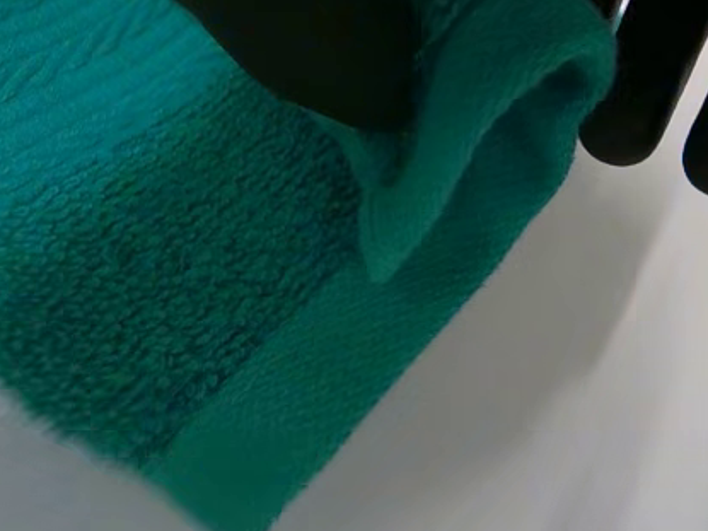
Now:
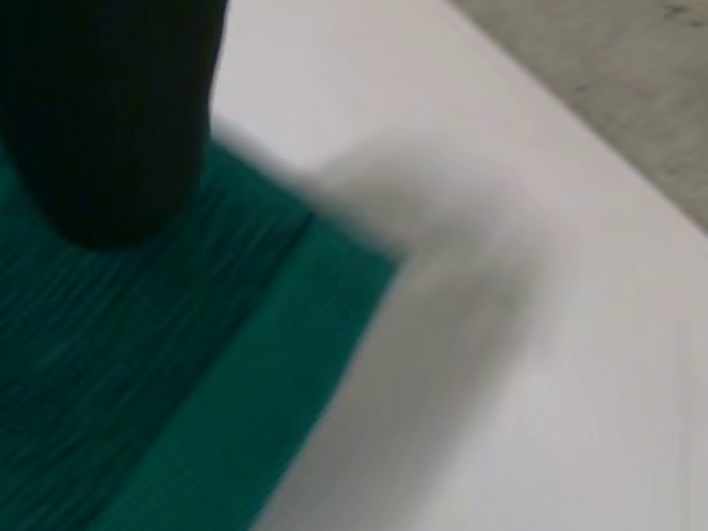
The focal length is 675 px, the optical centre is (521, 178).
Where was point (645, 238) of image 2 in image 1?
out of view
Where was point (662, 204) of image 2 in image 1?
out of view
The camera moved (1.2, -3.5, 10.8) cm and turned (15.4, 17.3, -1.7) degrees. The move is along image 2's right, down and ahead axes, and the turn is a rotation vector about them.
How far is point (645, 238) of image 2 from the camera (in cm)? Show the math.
In image 1: out of view, so can't triangulate
Estimated depth: about 41.8 cm
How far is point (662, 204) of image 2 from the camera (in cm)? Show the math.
In image 1: out of view, so can't triangulate
Estimated depth: about 50.2 cm
